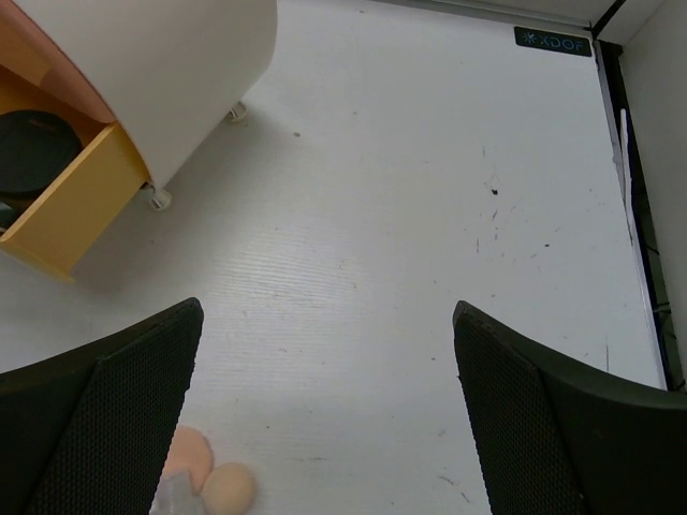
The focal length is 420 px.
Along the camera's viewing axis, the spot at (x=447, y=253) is 43.9 cm out.
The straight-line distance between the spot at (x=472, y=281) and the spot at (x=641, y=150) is 35.7 cm.
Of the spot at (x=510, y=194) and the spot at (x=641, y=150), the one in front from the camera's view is the spot at (x=510, y=194).
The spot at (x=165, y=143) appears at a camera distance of 29.7 cm.
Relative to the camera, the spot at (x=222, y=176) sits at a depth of 43.2 cm.
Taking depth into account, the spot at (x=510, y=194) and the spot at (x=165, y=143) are 36.0 cm apart.
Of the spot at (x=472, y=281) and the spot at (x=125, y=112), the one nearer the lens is the spot at (x=125, y=112).
